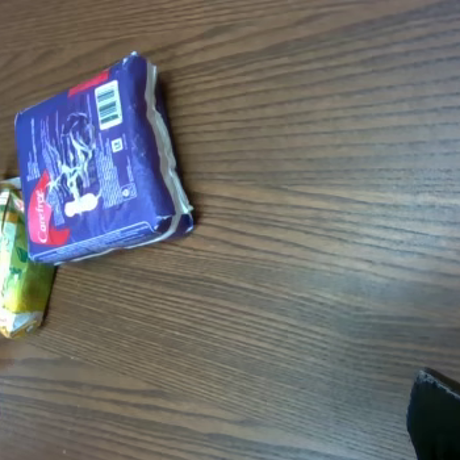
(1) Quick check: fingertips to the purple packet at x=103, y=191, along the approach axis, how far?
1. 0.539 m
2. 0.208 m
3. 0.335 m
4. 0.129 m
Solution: 2. 0.208 m
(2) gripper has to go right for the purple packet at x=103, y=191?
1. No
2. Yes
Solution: 1. No
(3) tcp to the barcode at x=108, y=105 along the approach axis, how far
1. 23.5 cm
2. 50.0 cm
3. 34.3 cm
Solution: 1. 23.5 cm
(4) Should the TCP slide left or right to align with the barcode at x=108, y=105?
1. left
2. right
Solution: 1. left
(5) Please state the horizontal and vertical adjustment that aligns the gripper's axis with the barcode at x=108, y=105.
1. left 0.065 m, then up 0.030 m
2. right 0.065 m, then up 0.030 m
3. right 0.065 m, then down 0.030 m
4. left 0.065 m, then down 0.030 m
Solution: 1. left 0.065 m, then up 0.030 m
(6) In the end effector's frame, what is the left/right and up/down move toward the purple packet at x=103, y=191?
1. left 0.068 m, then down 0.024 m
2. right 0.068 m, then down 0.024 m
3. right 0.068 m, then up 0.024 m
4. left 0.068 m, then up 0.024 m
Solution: 1. left 0.068 m, then down 0.024 m
